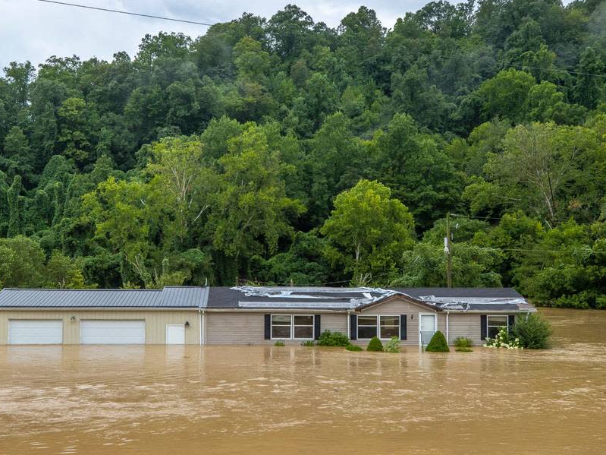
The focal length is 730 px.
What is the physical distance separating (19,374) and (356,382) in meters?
10.7

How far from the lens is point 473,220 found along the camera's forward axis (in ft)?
197

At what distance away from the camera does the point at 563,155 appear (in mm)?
62364

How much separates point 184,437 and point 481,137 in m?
63.7

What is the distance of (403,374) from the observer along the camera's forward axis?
79.9 ft

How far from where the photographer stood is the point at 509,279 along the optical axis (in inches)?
2303

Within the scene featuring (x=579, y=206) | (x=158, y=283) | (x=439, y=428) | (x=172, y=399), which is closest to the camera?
(x=439, y=428)

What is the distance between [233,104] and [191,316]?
51.3 m

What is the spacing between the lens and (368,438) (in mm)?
14913

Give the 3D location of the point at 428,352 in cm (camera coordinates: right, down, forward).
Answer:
(509, 511, 3022)

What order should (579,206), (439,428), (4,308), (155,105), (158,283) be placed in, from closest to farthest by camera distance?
(439,428) → (4,308) → (158,283) → (579,206) → (155,105)

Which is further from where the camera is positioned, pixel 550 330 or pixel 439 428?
pixel 550 330

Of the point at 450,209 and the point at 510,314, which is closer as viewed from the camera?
the point at 510,314

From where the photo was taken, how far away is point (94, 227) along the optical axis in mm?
64931

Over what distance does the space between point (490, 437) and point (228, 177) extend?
152 ft

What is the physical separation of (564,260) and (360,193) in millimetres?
15656

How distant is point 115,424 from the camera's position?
15672 millimetres

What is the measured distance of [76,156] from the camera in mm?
77428

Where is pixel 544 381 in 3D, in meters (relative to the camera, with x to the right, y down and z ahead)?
(7.45, 4.77, 23.17)

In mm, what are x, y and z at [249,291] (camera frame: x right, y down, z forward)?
(-2475, 2923, 33468)

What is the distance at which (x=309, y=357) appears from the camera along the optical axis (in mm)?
28299

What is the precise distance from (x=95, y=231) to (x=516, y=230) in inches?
1372
